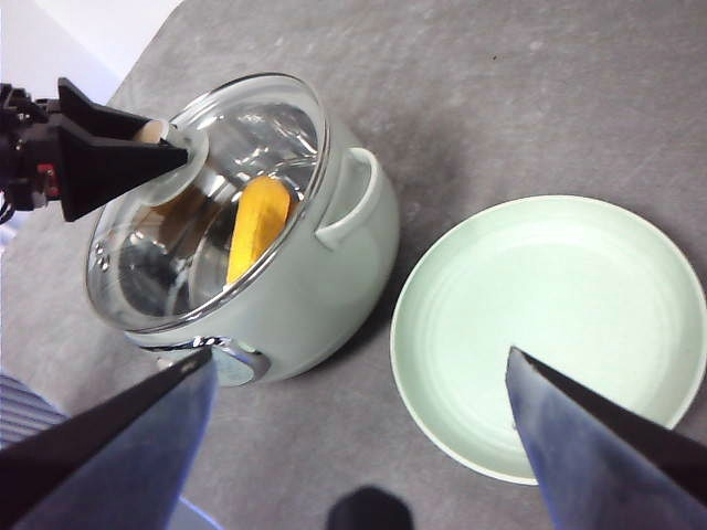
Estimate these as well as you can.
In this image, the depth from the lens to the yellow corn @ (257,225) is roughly 42.9cm.
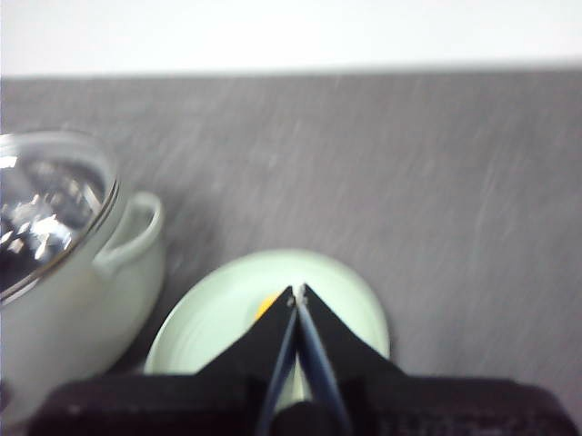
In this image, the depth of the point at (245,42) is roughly 76.4cm.
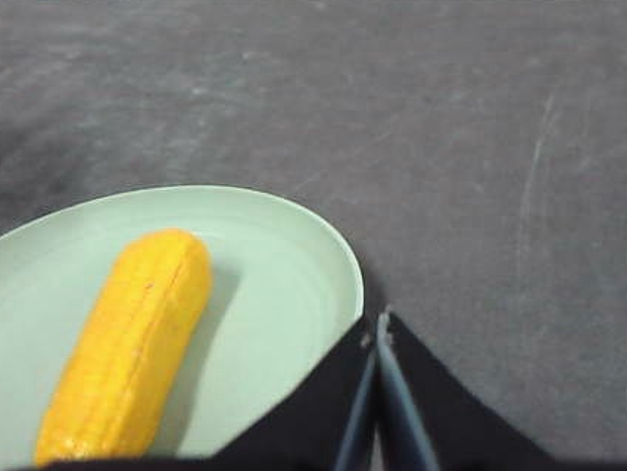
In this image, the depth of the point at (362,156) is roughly 43.9cm.
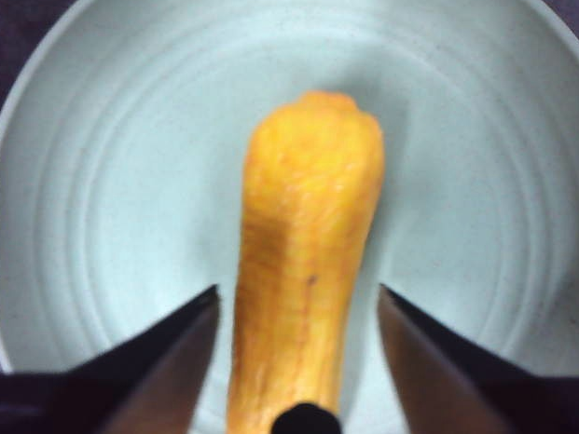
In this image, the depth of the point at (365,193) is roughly 11.1cm.
